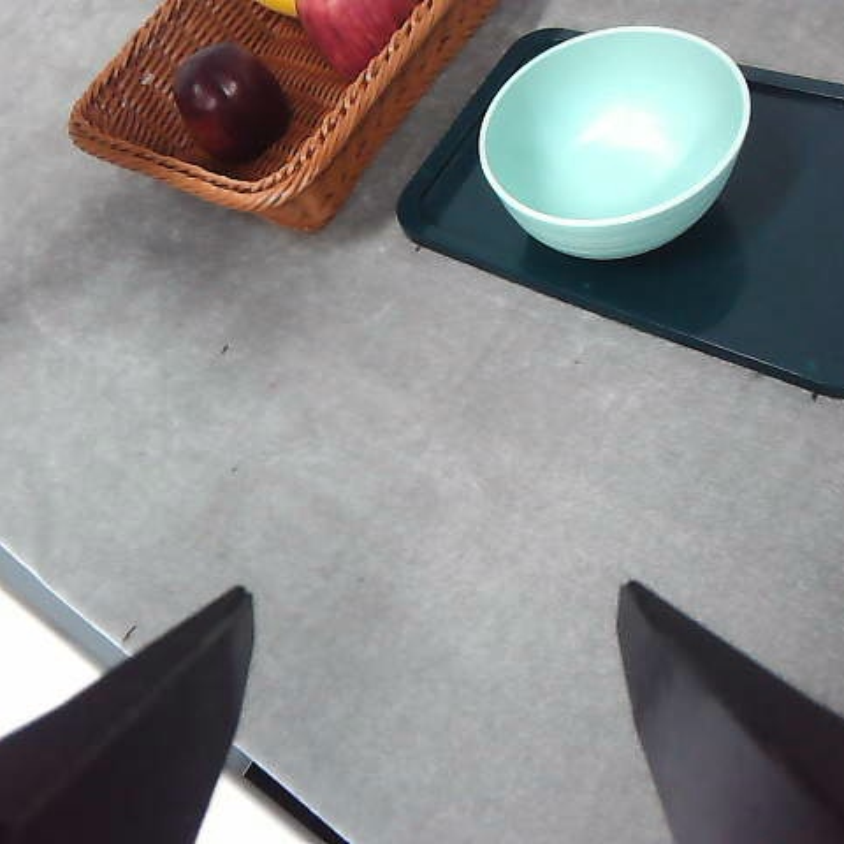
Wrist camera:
closest between the teal bowl at (x=609, y=141) and the basket at (x=125, y=122)	the teal bowl
the teal bowl at (x=609, y=141) est. width	0.121 m
the dark tray at (x=813, y=276) camera distance	0.359 m
